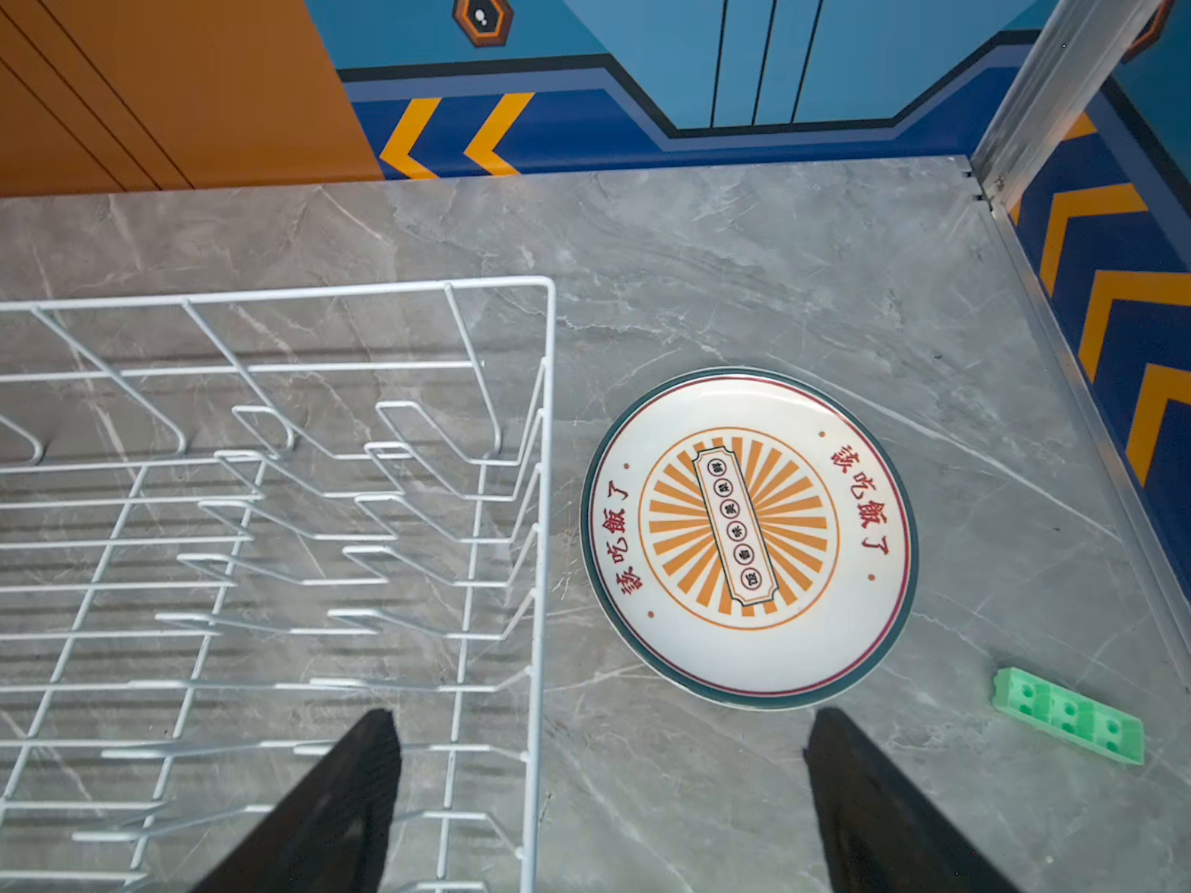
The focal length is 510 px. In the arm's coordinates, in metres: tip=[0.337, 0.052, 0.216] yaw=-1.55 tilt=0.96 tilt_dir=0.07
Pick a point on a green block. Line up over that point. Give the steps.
Green block: pixel (1031, 698)
Where the gripper would land: (632, 735)
Offset right in the picture ≈ 0.207 m
Offset up in the picture ≈ 0.014 m
Picture right, in the arm's axes = (cos(yaw), sin(yaw)) = (cos(-1.55), sin(-1.55)) = (0.021, -1.000)
Picture up, in the arm's axes = (-sin(yaw), cos(yaw)) = (1.000, 0.021)
Move = offset right · picture right + offset up · picture up = 0.207 · (0.021, -1.000) + 0.014 · (1.000, 0.021) = (0.018, -0.207) m
Goal = tip + move = (0.337, 0.052) + (0.018, -0.207) = (0.355, -0.155) m
Distance to move = √(0.018² + (-0.207)²) = 0.208 m
Lined up already (within 0.02 m)? 0.208 ≥ 0.02, so no
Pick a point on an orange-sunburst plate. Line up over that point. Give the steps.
Orange-sunburst plate: pixel (747, 527)
Where the gripper would land: (632, 735)
Offset right in the picture ≈ 0.068 m
Offset up in the picture ≈ 0.096 m
Picture right, in the arm's axes = (cos(yaw), sin(yaw)) = (cos(-1.55), sin(-1.55)) = (0.021, -1.000)
Picture up, in the arm's axes = (-sin(yaw), cos(yaw)) = (1.000, 0.021)
Move = offset right · picture right + offset up · picture up = 0.068 · (0.021, -1.000) + 0.096 · (1.000, 0.021) = (0.097, -0.066) m
Goal = tip + move = (0.337, 0.052) + (0.097, -0.066) = (0.434, -0.014) m
Distance to move = √(0.097² + (-0.066)²) = 0.117 m
Lined up already (within 0.02 m)? 0.117 ≥ 0.02, so no
